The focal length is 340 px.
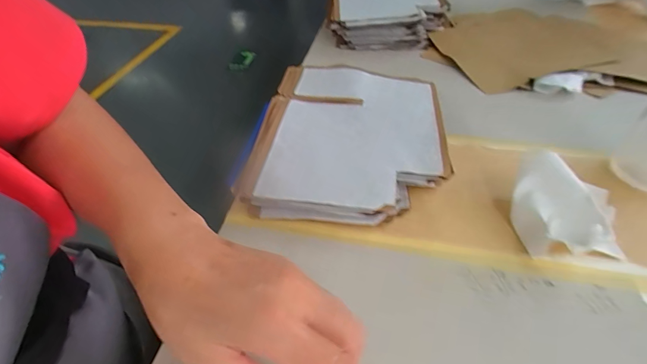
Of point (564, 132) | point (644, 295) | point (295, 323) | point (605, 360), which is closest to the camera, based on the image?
point (295, 323)

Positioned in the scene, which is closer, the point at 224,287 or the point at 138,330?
the point at 224,287

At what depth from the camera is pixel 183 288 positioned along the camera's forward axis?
17.6cm

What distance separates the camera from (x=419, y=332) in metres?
0.260

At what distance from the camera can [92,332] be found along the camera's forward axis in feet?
0.892

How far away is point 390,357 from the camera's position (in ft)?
0.811

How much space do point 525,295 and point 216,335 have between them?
0.244m

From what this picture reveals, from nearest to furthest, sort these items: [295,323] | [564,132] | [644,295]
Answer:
[295,323]
[644,295]
[564,132]

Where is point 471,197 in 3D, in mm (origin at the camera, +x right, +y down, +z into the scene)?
(155, 16, 356)

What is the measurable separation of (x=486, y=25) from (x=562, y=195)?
1.508 ft

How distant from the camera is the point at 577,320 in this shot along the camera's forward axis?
0.264 meters

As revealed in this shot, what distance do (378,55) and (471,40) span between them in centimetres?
19.9

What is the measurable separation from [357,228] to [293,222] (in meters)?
0.062

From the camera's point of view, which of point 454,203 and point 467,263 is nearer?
point 467,263

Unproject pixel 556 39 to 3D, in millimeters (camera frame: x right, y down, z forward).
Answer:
(461, -281, 675)

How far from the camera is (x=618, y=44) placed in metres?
0.656

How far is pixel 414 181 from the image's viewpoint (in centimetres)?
34.9

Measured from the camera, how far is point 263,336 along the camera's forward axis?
16.2 centimetres

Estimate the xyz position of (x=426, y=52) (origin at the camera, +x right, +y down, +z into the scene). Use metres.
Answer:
(0.176, -0.220, 0.582)

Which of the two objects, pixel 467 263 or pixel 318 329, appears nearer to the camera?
pixel 318 329

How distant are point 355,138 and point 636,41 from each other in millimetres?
653

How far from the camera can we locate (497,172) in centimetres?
37.9

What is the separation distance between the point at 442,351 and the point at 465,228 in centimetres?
12.2
